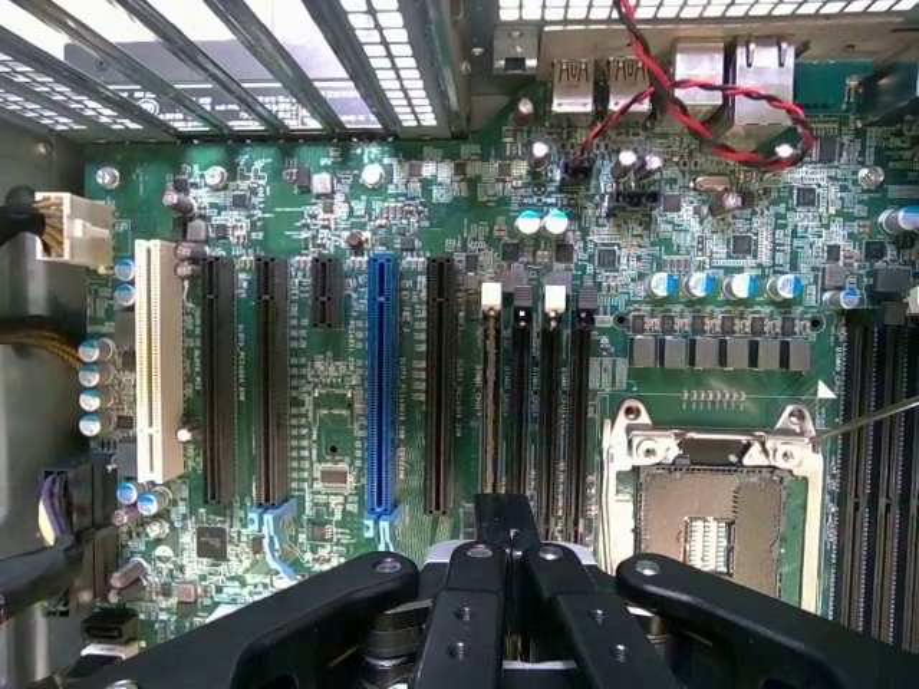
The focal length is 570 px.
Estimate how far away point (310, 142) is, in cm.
20.5
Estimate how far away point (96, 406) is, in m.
0.206
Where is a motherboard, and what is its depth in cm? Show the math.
Pixel: (352, 336)
Edges: (81, 372), (844, 338)
Span in pixels = sqrt((844 - 81)^2 + (372 - 338)^2) = 764 px
Real span: about 27.3 cm
Distance = focal length * real span / span in pixels = 570 * 27.3 / 764 = 20.4 cm
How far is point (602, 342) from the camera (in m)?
0.201
